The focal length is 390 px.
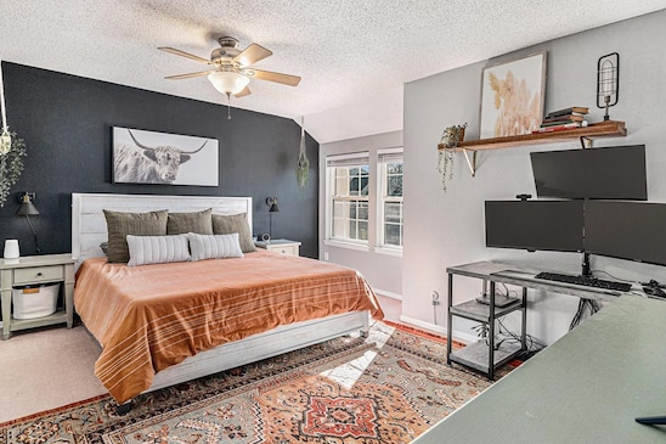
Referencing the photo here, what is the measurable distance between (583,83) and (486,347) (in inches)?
82.7

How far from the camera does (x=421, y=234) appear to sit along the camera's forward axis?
3.98 metres

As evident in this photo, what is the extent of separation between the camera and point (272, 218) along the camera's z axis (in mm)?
5708

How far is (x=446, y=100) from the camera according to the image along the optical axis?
12.2ft

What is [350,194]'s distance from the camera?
5960 mm

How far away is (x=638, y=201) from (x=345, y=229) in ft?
12.6

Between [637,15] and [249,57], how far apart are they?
2.60 metres

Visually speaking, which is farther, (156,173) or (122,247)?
(156,173)

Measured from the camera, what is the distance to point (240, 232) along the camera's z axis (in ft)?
14.9

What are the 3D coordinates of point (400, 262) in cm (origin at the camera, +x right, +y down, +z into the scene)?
(86, 52, 514)

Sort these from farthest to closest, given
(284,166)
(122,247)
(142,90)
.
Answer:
1. (284,166)
2. (142,90)
3. (122,247)

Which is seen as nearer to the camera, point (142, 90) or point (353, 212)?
point (142, 90)

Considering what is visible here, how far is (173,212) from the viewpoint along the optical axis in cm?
445

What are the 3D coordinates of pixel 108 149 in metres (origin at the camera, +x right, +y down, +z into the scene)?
(-2.46, -0.80, 4.16)

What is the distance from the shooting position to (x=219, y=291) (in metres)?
2.64

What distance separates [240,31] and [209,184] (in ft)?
7.94

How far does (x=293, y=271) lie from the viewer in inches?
130

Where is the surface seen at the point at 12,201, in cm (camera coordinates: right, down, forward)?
(-305, -20, 357)

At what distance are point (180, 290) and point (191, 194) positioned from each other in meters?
2.44

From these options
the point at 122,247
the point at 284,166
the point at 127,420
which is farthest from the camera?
the point at 284,166

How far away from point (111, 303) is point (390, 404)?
196cm

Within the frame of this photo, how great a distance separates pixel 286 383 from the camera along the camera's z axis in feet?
8.81

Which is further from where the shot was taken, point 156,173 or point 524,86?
point 156,173
